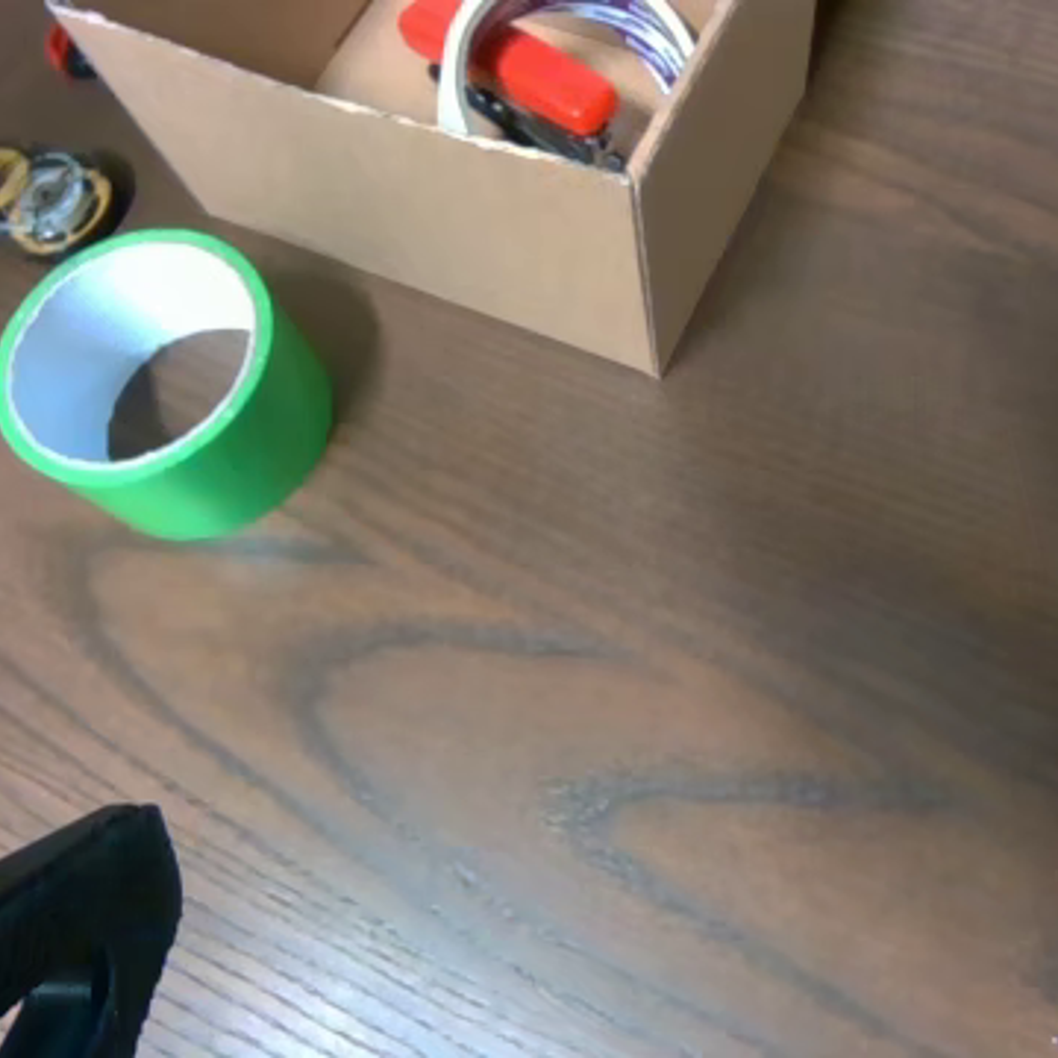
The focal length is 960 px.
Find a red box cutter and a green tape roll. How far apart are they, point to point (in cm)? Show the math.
Red box cutter: at (551, 83), depth: about 31.7 cm
Green tape roll: at (157, 289), depth: about 31.9 cm
Offset across the image: about 14.9 cm
Depth offset = 31.9 - 31.7 = 0.2 cm
Total distance = sqrt(offset across the image^2 + depth offset^2) = sqrt(14.9^2 + 0.2^2) = 14.9 cm
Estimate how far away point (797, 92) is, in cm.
34.9
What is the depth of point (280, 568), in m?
0.31
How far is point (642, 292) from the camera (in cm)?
27.2
